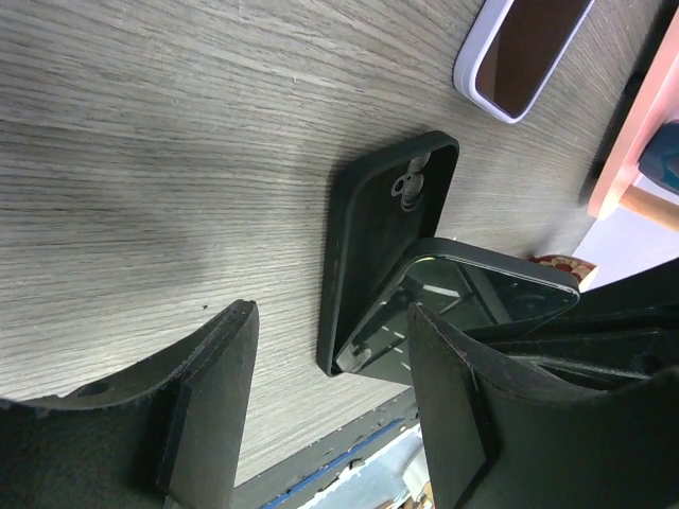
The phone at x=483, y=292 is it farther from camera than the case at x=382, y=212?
no
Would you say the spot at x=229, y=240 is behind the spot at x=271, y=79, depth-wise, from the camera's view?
yes
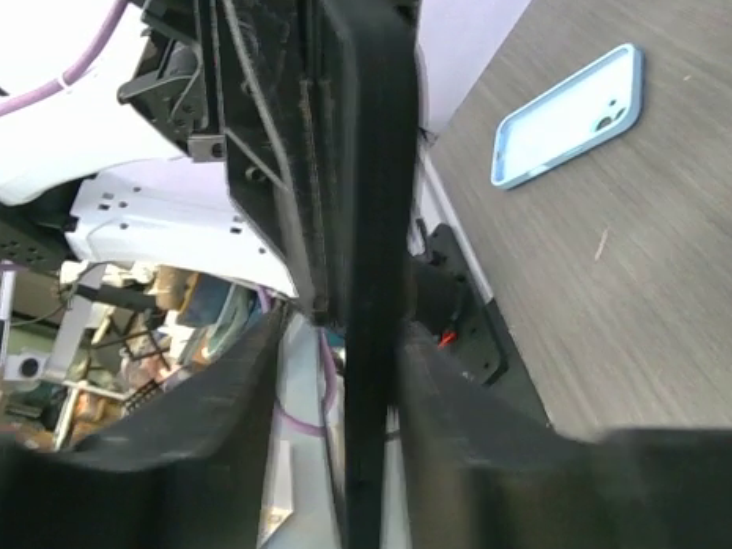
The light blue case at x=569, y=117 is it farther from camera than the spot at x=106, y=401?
no
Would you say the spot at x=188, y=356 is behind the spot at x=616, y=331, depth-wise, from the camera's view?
yes
